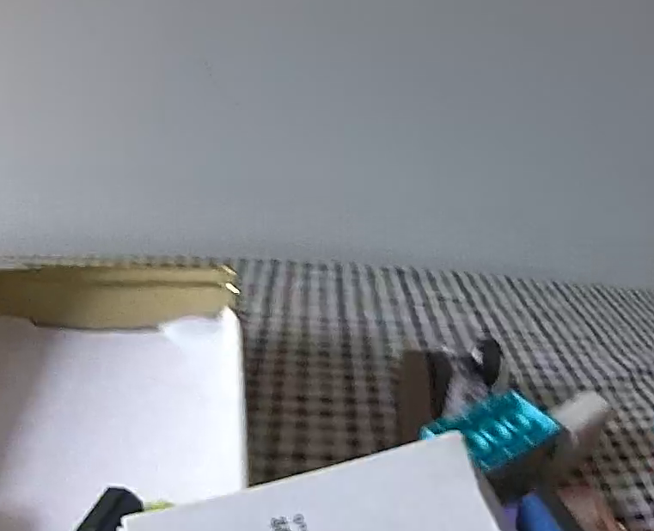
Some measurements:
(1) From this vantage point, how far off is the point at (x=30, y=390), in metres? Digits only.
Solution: 0.257
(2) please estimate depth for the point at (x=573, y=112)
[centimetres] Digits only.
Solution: 45.6
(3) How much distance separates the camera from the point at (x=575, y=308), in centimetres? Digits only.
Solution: 45.5
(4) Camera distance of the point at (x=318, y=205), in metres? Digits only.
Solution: 0.476
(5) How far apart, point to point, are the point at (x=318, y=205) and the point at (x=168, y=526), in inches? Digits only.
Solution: 15.9
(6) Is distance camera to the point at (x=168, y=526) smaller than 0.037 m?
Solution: No.
